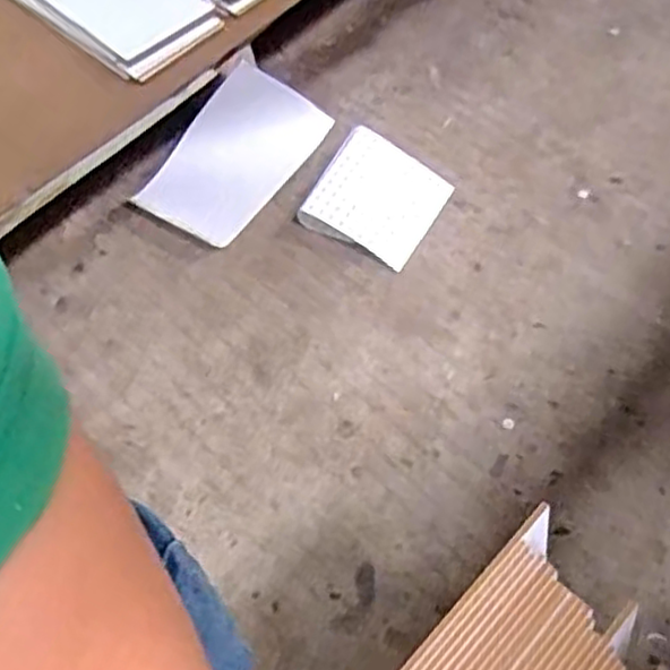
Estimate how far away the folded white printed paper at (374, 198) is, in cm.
81.0
